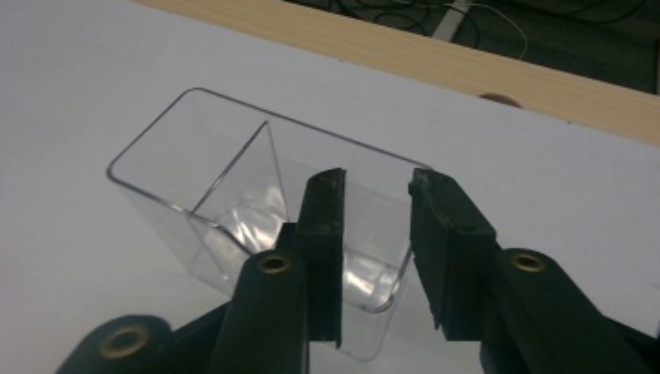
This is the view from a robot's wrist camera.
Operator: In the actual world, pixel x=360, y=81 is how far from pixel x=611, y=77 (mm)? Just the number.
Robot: 1337
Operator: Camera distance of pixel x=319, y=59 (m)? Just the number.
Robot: 0.368
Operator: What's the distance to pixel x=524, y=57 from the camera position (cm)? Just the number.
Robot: 134.6
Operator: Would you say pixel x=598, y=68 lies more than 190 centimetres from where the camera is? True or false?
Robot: False.
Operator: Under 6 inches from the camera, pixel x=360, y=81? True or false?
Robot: False.
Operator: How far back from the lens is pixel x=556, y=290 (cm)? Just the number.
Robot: 6.0
